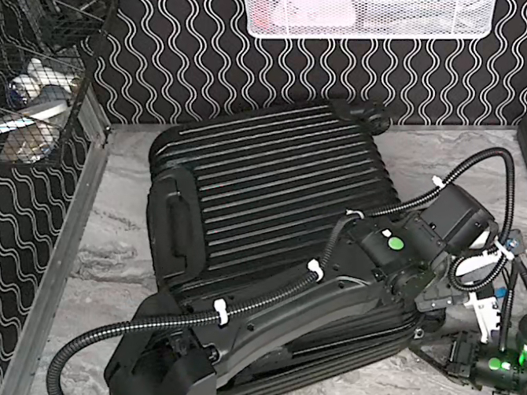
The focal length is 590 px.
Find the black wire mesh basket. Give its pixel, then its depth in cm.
(6, 86), 85.3 cm
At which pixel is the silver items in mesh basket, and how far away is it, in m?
(39, 97), 0.876 m
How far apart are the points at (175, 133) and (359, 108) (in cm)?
30.5
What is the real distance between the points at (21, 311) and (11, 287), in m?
0.06
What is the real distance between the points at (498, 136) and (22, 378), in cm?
96.7
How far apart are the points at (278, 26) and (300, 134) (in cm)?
17.1
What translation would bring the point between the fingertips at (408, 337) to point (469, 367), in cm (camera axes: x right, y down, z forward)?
7.0, 1.8, -8.0
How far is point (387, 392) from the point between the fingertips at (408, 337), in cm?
11.1
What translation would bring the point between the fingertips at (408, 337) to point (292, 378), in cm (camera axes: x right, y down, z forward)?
-16.4, 5.2, -1.6
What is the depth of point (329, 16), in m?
0.90
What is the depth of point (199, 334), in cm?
46.8
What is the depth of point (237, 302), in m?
0.49
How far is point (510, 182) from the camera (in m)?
0.68
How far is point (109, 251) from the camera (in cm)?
104.0
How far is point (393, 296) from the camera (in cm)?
58.9
